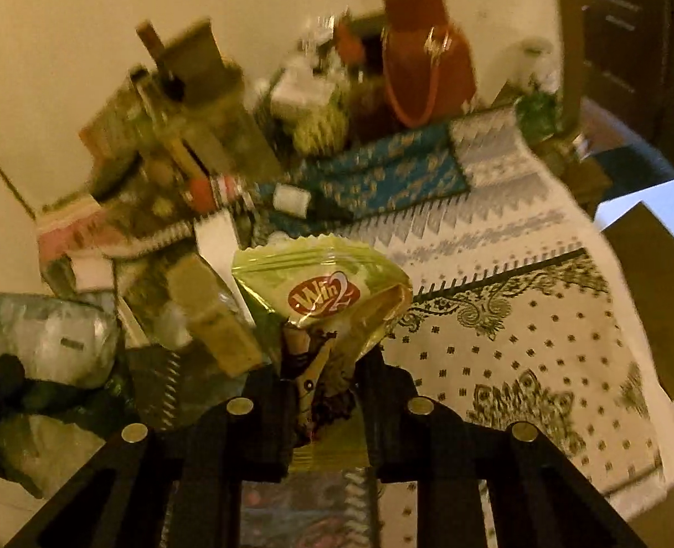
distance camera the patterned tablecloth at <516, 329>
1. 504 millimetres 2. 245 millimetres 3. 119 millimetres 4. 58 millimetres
2. 245 millimetres

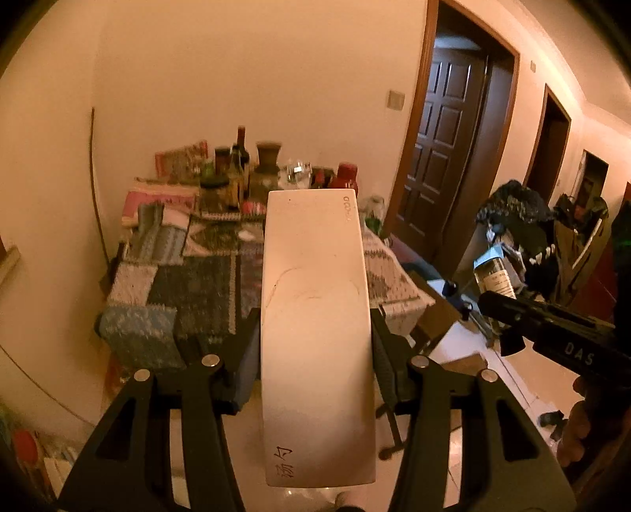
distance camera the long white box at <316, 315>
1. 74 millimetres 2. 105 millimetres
2. 105 millimetres

